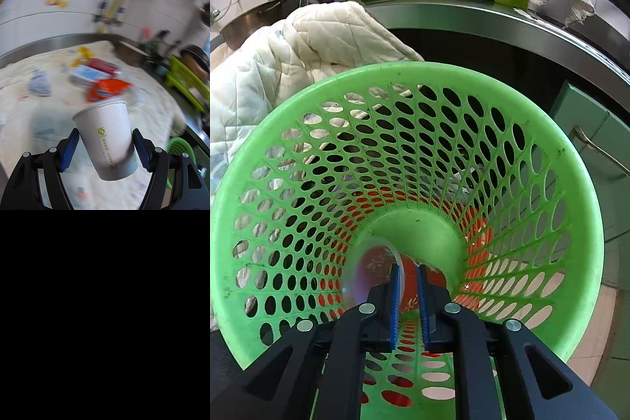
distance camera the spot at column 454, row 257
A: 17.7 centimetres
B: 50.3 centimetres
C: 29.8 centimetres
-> C
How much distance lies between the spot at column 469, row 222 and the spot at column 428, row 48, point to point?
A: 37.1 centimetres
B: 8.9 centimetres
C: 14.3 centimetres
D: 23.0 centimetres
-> D
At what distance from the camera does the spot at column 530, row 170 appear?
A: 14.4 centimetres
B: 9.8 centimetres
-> A
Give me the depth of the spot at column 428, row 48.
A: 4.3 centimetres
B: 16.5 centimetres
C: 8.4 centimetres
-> B
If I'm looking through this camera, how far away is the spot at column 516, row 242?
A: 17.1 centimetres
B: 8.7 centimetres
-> A
